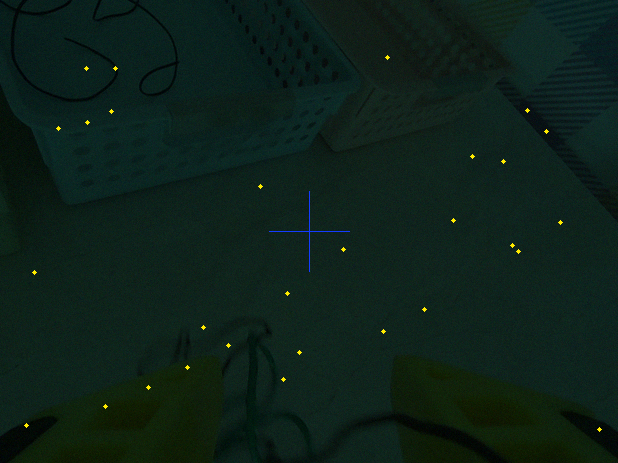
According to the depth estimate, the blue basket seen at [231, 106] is twenty-one centimetres from the camera.
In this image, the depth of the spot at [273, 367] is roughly twenty-three centimetres.
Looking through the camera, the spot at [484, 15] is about fifty-eight centimetres away.
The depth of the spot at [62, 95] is twenty-seven centimetres.
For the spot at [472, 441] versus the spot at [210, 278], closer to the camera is the spot at [472, 441].
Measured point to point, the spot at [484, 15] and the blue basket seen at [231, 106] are fifty-six centimetres apart.
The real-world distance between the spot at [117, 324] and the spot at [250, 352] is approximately eight centimetres.
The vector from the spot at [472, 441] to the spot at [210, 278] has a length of twenty-one centimetres.
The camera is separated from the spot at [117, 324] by twenty-one centimetres.
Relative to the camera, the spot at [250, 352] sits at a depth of twenty-three centimetres.
